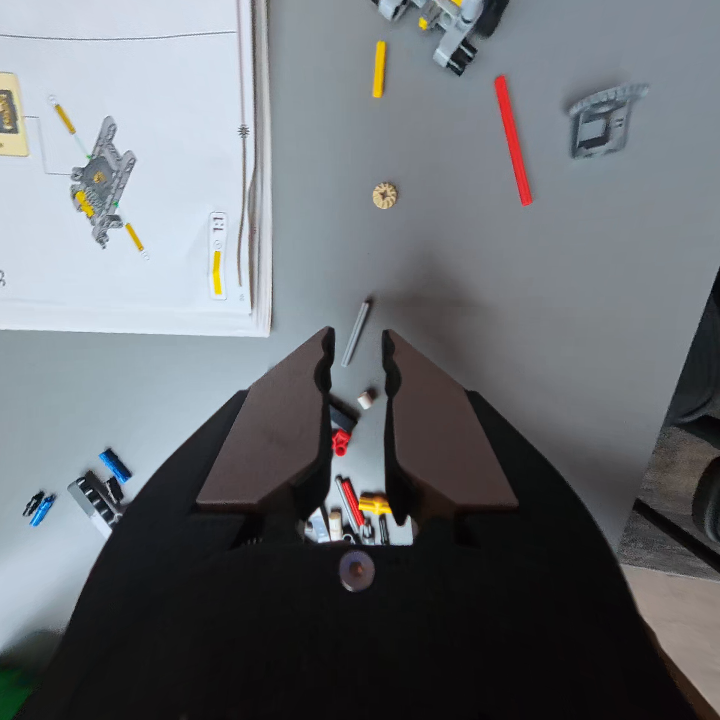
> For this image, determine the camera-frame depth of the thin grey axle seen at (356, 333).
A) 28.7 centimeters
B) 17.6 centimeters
B
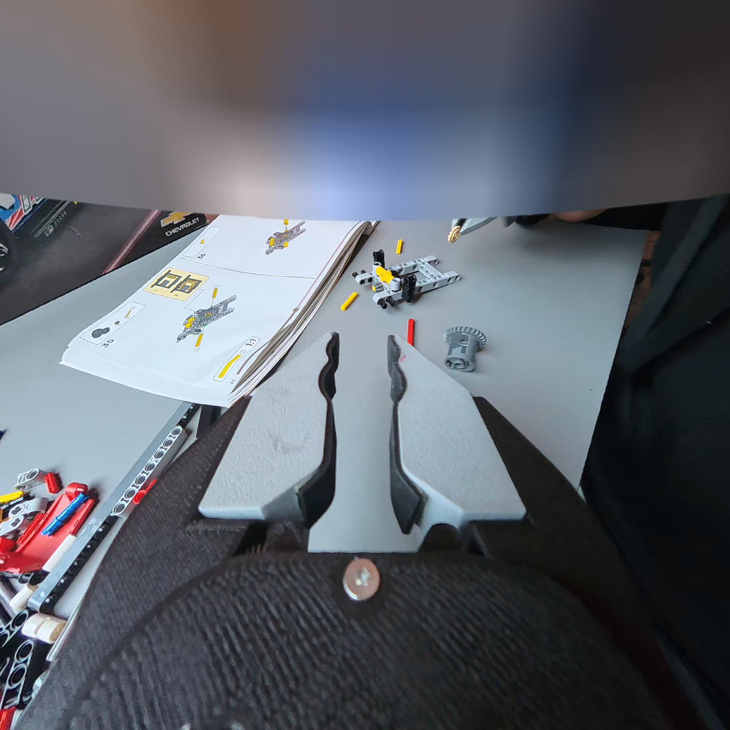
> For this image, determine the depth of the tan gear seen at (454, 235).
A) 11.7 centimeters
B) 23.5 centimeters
B
